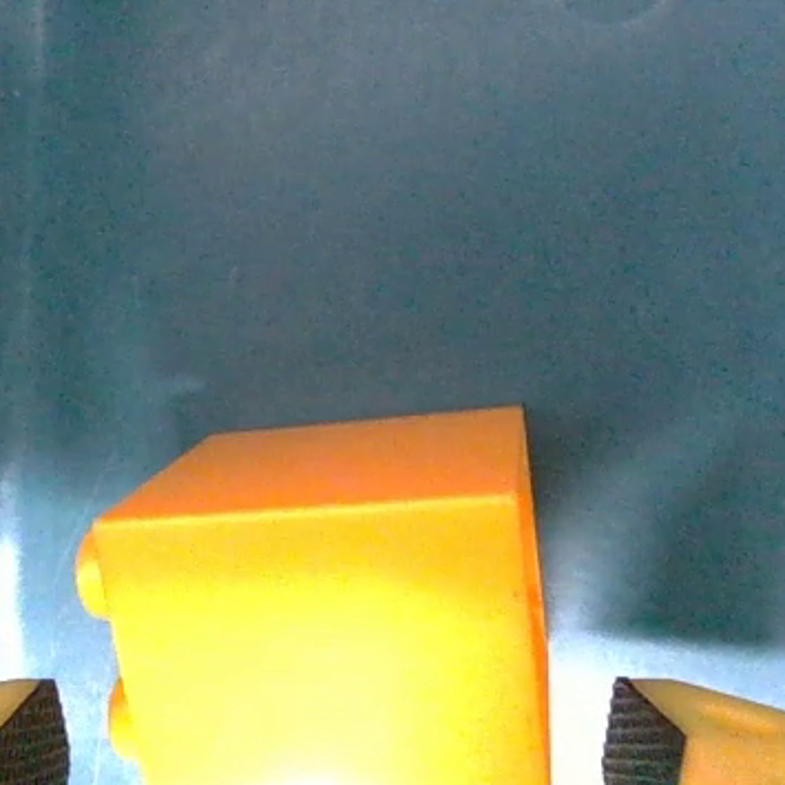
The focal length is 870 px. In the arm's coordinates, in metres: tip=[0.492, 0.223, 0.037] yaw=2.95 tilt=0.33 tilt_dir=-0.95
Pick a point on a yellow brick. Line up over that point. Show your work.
Yellow brick: at (332, 618)
Where the gripper would land: (338, 722)
Offset right in the image ≈ 0.002 m
Offset up in the image ≈ 0.019 m
Image right, in the arm's axes = (cos(yaw), sin(yaw)) = (cos(2.95), sin(2.95)) = (-0.982, 0.190)
Image up, in the arm's axes = (-sin(yaw), cos(yaw)) = (-0.190, -0.982)
Move = offset right × image right + offset up × image up = 0.002 × (-0.982, 0.190) + 0.019 × (-0.190, -0.982) = (-0.006, -0.018) m
Target = tip + move = (0.492, 0.223) + (-0.006, -0.018) = (0.486, 0.205) m
Distance to move = √((-0.006)² + (-0.018)²) = 0.019 m
Lined up before the move (within 0.02 m)? 0.019 < 0.02, so yes
